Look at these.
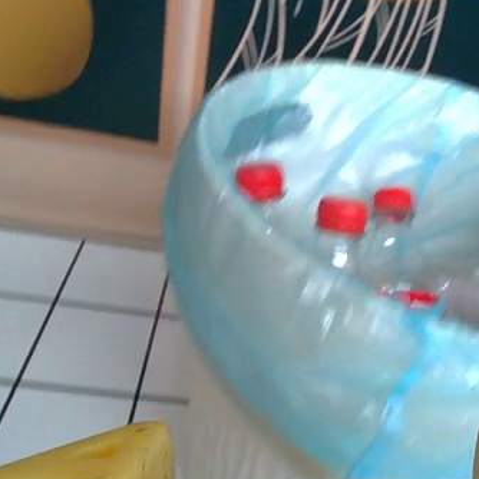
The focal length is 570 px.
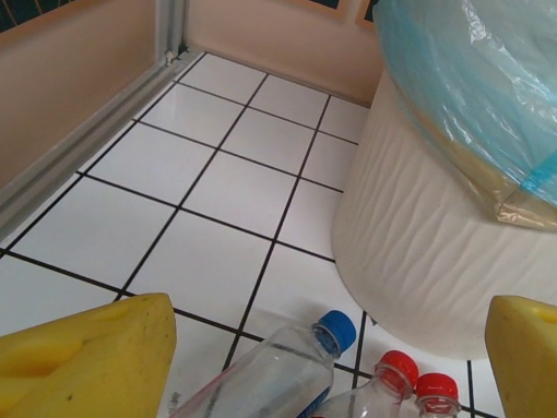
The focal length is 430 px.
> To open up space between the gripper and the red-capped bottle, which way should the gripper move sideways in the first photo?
Left
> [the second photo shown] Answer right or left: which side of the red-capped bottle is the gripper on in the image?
Left
